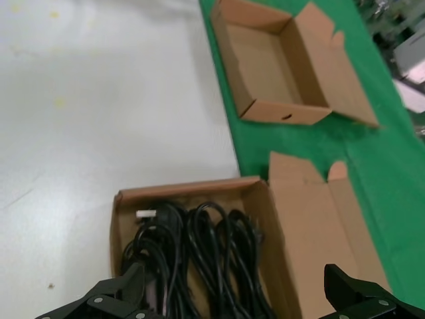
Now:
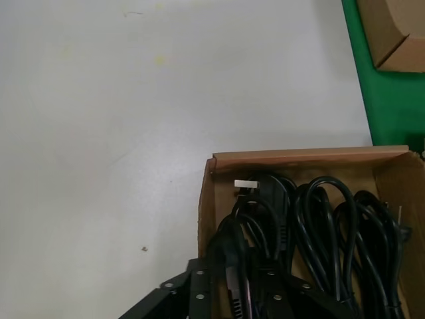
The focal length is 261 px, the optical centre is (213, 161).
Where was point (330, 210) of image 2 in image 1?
[212, 227]
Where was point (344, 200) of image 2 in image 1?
[222, 218]
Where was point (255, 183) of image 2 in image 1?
[154, 211]
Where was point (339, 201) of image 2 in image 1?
[218, 219]
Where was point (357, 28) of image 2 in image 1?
[226, 86]
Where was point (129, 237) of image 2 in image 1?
[32, 277]
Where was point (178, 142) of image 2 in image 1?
[81, 180]
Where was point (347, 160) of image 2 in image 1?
[222, 188]
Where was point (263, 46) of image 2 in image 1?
[156, 95]
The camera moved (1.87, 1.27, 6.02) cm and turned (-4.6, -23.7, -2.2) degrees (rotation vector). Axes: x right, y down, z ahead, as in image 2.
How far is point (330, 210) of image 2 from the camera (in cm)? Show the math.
Match in image 1: (212, 227)
Lens distortion: small
With the camera's turn undone = (212, 227) rotated by (4.6, 23.7, 2.2) degrees = (323, 212)
Disparity in x = 323 - 330 = -7 px, too small to triangulate
Estimated depth ~ 22.1 cm
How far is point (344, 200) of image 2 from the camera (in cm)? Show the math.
Match in image 1: (222, 218)
Lens distortion: small
With the camera's turn undone = (222, 218) rotated by (4.6, 23.7, 2.2) degrees = (335, 203)
Disparity in x = 335 - 344 = -9 px, too small to triangulate
Estimated depth ~ 25.5 cm
